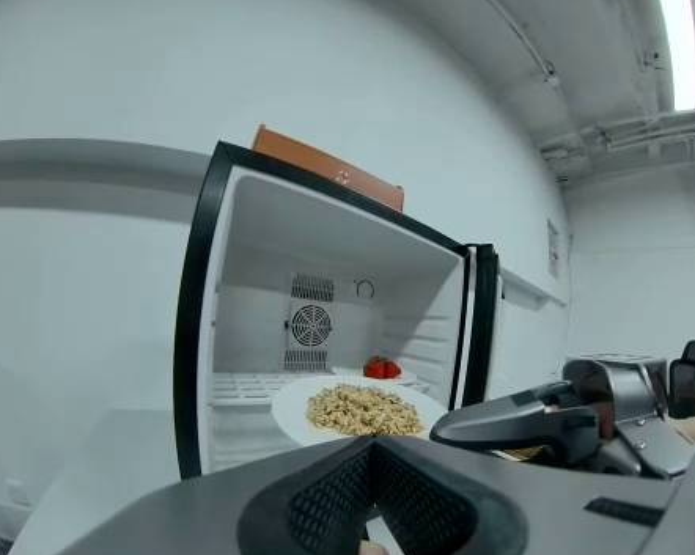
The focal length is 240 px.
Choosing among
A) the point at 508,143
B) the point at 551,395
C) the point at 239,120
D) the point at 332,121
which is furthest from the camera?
the point at 508,143

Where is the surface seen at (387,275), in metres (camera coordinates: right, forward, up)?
(0.090, 0.532, 0.005)

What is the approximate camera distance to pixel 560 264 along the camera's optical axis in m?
2.004

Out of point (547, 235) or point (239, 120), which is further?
point (547, 235)

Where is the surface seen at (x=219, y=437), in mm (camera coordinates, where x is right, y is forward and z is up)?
(-238, 340, -276)

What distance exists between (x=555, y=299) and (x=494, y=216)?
1510 millimetres

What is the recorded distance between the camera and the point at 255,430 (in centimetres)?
37.7

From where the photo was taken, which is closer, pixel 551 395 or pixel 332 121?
pixel 551 395

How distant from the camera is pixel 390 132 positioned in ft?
3.052

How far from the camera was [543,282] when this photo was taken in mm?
1668

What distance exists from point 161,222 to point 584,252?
3627 mm

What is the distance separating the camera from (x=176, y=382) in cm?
17.5

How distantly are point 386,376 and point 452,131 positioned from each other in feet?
4.445

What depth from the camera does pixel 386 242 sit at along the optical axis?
1.216 feet

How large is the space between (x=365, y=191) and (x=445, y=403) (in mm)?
376

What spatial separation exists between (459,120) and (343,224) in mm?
1419

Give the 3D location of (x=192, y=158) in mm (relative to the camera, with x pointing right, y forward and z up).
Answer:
(-432, 595, 346)

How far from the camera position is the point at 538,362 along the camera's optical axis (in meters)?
1.818

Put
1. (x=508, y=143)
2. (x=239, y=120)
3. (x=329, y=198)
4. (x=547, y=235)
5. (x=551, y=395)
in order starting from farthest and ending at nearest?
(x=547, y=235) → (x=508, y=143) → (x=239, y=120) → (x=329, y=198) → (x=551, y=395)

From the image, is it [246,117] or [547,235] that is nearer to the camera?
[246,117]

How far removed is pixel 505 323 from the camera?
4.919 feet

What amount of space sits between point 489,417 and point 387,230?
26.3 centimetres

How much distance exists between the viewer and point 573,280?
7.005 feet
